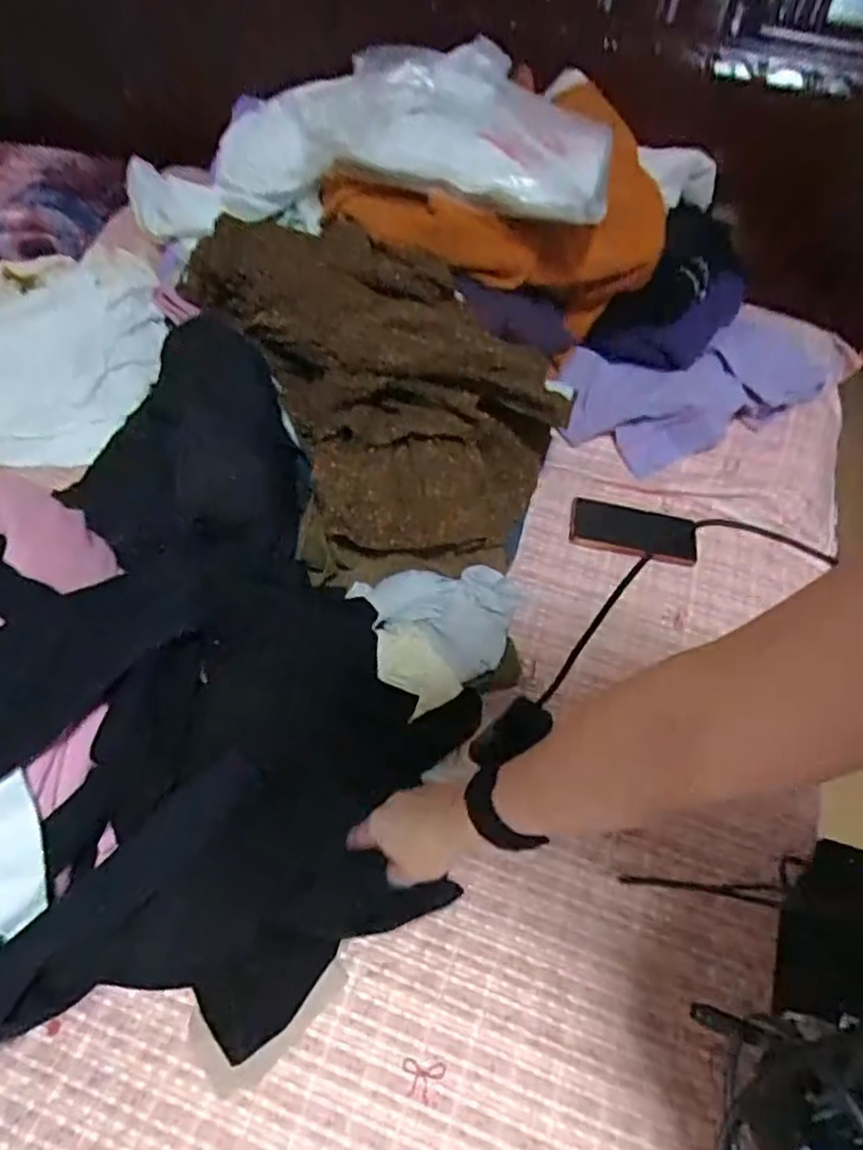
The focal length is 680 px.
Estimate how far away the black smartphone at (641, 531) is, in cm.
88.6
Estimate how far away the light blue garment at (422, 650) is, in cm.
72.7
